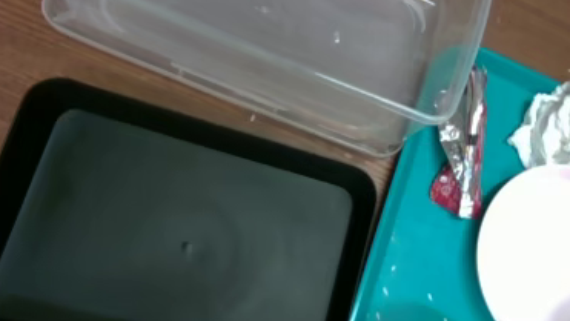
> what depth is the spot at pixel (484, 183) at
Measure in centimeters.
The depth is 45.2 cm.
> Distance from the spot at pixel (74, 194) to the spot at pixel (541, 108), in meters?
It's about 0.419 m.
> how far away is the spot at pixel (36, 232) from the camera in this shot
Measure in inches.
Approximately 15.8 in.
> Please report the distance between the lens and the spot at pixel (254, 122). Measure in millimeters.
The camera is 446 mm from the spot at pixel (254, 122).
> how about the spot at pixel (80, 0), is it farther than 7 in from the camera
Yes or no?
yes
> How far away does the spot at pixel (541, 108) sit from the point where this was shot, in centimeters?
Somewhere near 45.9 cm.
